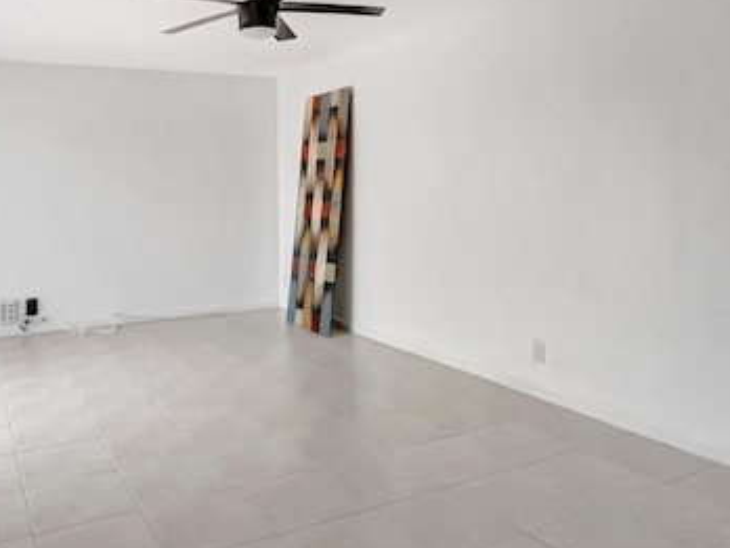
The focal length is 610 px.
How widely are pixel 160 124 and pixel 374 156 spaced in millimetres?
2153

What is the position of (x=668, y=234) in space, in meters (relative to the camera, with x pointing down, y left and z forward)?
(-0.22, -1.48, 3.42)

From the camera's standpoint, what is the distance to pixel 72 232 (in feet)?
17.2

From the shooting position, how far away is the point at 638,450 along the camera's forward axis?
11.3 feet

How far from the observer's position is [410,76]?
477cm

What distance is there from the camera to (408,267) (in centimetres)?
501

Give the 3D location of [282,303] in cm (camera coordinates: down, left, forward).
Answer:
(31, 93, 667)

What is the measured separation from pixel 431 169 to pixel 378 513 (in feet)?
9.03

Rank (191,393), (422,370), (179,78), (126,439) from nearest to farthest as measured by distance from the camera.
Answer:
1. (126,439)
2. (191,393)
3. (422,370)
4. (179,78)

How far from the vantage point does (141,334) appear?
208 inches

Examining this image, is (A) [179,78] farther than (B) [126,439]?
Yes

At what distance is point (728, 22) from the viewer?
3081mm

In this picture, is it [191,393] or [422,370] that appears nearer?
[191,393]

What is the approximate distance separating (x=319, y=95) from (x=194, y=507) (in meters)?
4.10

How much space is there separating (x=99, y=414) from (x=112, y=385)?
543 millimetres

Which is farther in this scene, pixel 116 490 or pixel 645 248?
pixel 645 248

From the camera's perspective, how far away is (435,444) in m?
3.36

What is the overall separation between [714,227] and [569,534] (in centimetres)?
162

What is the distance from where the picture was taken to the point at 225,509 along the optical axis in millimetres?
2555

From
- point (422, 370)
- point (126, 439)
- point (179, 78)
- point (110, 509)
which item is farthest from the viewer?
point (179, 78)

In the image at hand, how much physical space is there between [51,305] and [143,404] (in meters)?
2.20

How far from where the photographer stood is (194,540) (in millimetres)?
2317

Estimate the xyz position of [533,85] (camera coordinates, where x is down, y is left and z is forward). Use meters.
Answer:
(-1.18, -1.01, 3.93)
